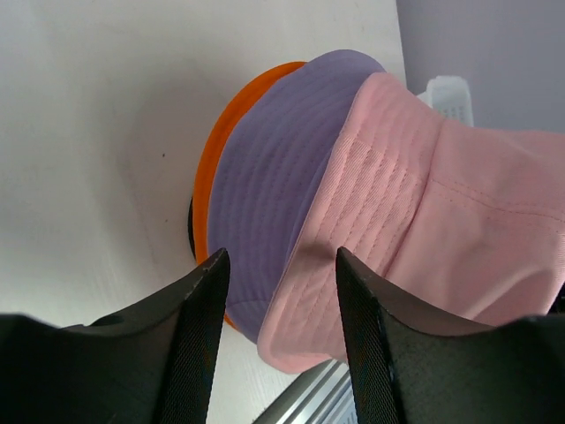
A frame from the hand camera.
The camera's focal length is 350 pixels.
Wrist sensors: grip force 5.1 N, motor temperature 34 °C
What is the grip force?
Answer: The grip force is 5.1 N.
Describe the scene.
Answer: Two dark gripper fingers reach in from the bottom, close to a layered pile of soft items in pink, purple and orange. The pile rests on a pale, smooth surface. A white object is partly visible behind it at the upper right.
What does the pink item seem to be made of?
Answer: Soft fabric
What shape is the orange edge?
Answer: It is a curved, crescent-like arc.
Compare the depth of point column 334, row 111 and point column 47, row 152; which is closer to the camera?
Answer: That's point column 334, row 111.
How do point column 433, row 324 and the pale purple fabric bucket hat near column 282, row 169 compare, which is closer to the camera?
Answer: Point column 433, row 324 is the nearer one.
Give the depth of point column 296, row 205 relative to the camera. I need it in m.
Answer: I'd say 0.164 metres.
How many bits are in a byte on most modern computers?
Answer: Eight bits
